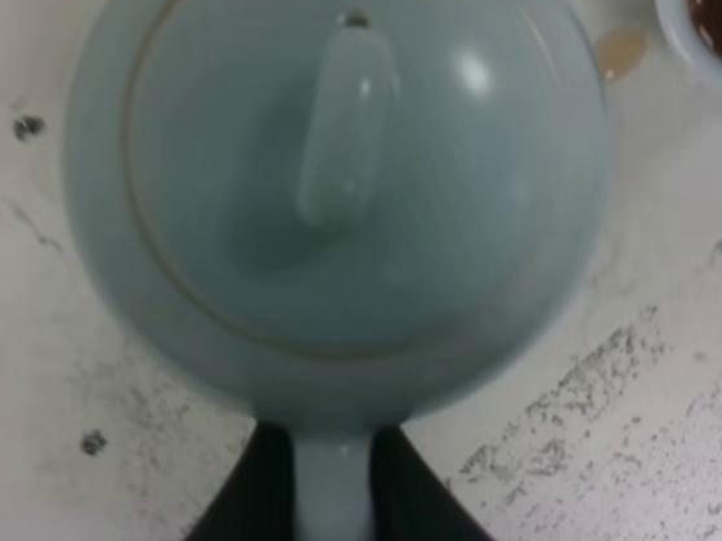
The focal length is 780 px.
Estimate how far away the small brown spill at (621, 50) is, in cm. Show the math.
Real size: about 1.3 cm
Endpoints: (618, 28), (625, 74)
Size in pixels = sqrt((625 - 618)^2 + (74 - 28)^2) = 47 px
Distance from the camera = focal length * real size / size in pixels = 780 * 1.3 / 47 = 21.6 cm
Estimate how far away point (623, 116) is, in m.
0.222
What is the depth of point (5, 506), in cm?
27.3
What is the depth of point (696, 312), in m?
0.219
